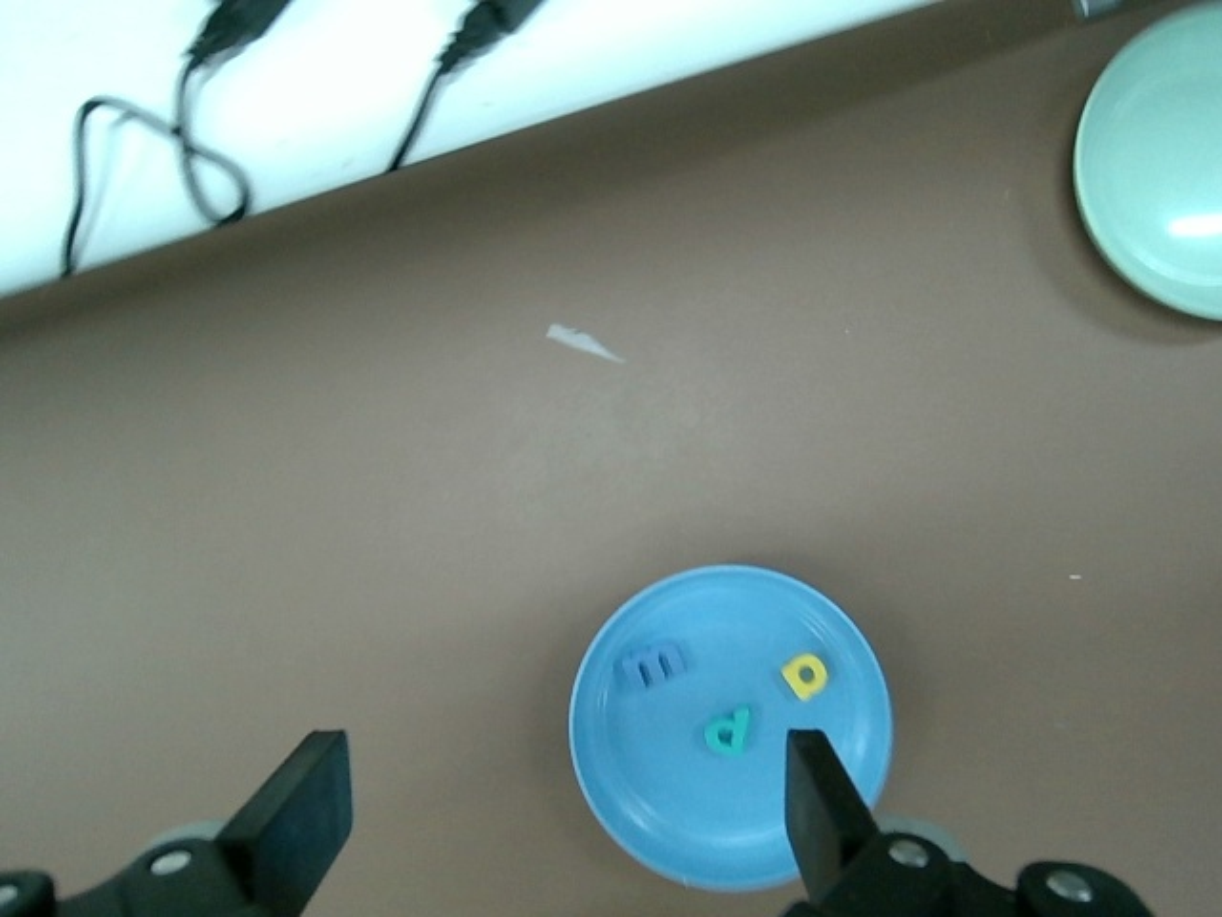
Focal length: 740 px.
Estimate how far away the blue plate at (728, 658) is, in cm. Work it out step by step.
Actual span: about 19.6 cm
Edge pixels: (611, 835), (843, 614)
Apparent span = sqrt((843 - 611)^2 + (835 - 614)^2) = 320 px
Depth = focal length * actual span / apparent span = 740 * 19.6 / 320 = 45.3 cm
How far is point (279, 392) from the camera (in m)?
0.49
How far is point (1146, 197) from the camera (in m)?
0.47
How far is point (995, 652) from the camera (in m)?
0.47
